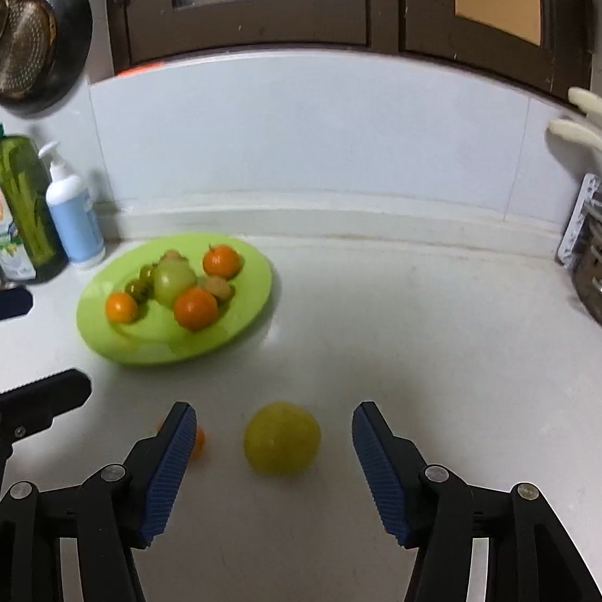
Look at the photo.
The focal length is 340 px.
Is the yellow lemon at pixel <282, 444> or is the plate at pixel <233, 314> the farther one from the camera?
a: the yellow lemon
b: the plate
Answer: b
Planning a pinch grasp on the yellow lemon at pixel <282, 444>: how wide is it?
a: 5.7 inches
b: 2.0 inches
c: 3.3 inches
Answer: b
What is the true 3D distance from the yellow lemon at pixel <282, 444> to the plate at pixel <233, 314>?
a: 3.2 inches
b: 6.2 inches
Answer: b
